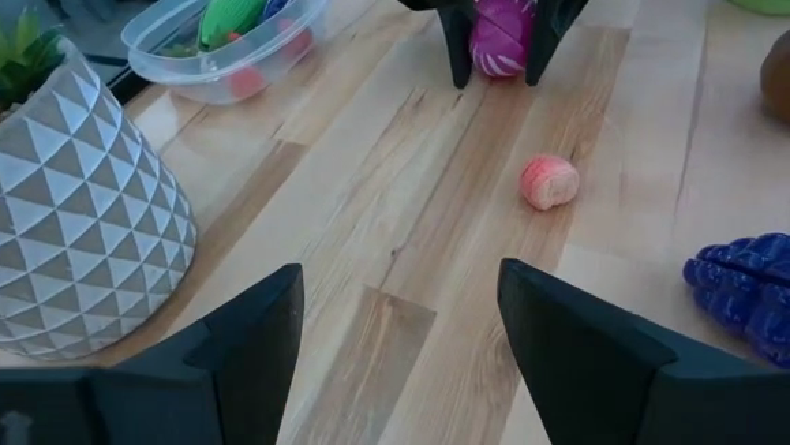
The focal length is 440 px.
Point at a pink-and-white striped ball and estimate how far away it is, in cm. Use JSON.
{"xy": [506, 7], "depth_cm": 28.8}
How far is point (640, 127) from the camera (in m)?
0.257
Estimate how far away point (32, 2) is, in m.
3.122
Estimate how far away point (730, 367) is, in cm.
5.6
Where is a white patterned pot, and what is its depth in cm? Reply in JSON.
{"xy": [57, 228], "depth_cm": 19.1}
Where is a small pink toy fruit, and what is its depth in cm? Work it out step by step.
Location: (549, 178)
Edges: (529, 162), (568, 202)
Span in the image = √((568 − 529)² + (202 − 162)²) = 56 px
Real span ≈ 2.9 cm
Depth = focal length × real span ÷ span in the image = 440 × 2.9 ÷ 56 = 22.8 cm
